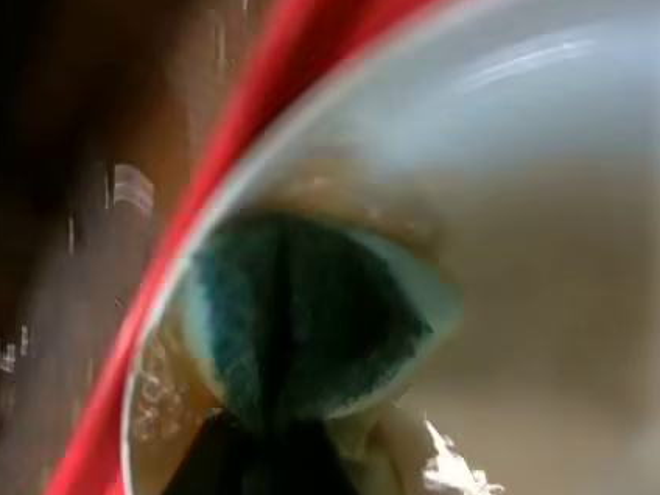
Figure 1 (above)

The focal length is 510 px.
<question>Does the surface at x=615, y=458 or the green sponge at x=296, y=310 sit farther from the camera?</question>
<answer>Farther: the surface at x=615, y=458</answer>
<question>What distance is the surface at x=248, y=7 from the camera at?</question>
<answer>8.1 cm or so.</answer>
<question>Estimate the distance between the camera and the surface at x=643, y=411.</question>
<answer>The depth is 12.4 cm.</answer>
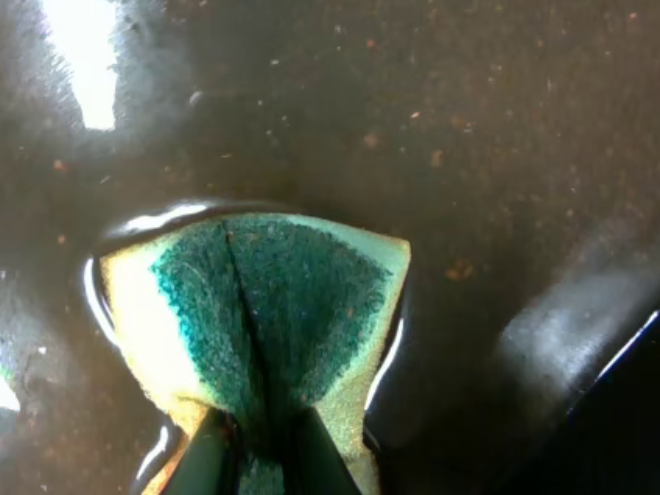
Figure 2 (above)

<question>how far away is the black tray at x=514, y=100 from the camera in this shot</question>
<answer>10.4 cm or so.</answer>
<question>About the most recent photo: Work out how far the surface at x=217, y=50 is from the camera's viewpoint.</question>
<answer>Close to 9.1 cm.</answer>
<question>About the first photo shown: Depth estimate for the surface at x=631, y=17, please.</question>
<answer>The camera is 8.9 cm from the surface at x=631, y=17.</answer>
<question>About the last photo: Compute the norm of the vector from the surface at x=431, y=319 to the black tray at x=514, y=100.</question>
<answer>I'd say 4.7 cm.</answer>
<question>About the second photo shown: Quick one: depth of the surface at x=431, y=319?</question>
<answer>Roughly 10.9 cm from the viewpoint.</answer>
